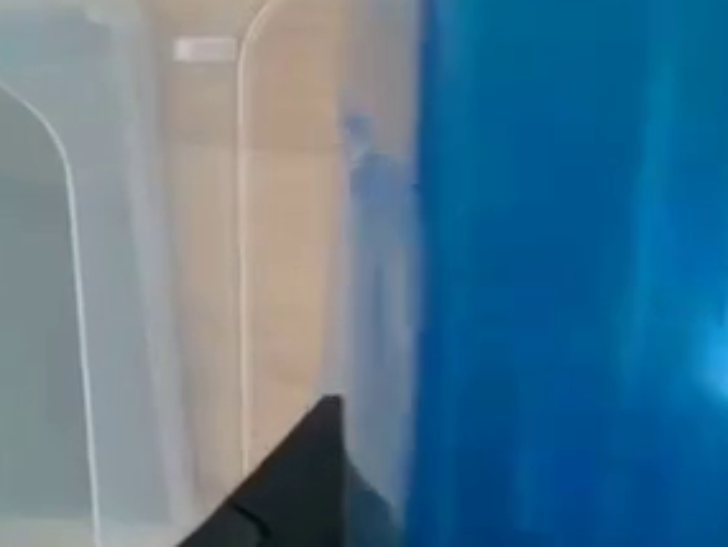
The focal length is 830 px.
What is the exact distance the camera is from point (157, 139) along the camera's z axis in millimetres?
209

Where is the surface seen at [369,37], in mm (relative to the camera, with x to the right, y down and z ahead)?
(1, -50, 180)

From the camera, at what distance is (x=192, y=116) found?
20.3cm

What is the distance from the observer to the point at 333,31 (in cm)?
18.3

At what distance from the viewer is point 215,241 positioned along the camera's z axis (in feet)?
0.686

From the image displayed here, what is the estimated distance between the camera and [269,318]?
0.680 feet

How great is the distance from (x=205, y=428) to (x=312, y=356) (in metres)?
0.042

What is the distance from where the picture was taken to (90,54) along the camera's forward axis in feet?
0.667

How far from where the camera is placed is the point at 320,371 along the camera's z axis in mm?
205

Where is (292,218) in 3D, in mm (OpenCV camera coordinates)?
(-17, -13, 198)

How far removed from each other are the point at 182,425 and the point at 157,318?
3.1cm

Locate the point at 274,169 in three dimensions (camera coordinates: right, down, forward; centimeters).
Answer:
(-2.1, -2.4, 19.7)

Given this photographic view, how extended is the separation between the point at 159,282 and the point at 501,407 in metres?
0.177

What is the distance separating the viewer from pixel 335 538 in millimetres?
68

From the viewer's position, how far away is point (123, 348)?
8.62 inches
